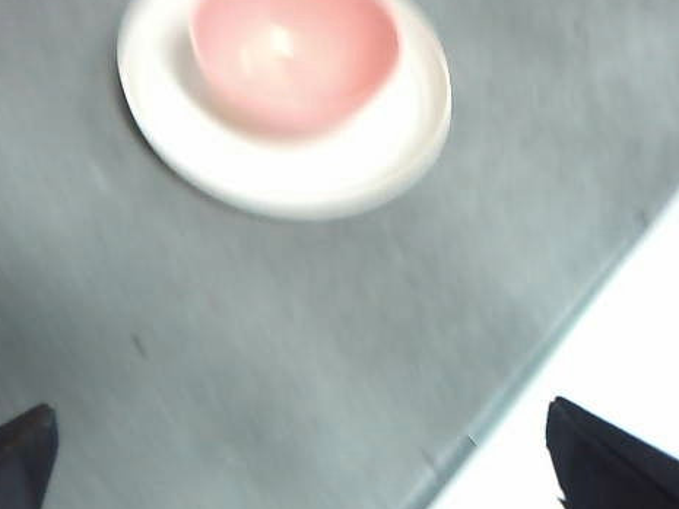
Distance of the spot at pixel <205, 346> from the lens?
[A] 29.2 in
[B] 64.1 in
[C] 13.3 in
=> [C] 13.3 in
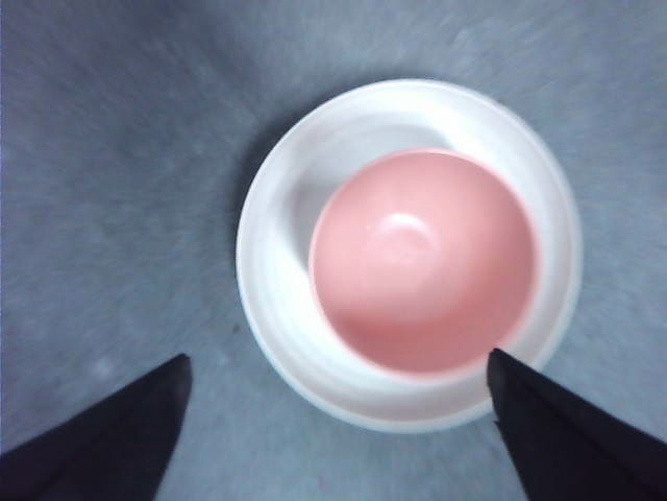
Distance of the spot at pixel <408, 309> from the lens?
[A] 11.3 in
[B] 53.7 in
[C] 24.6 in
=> [A] 11.3 in
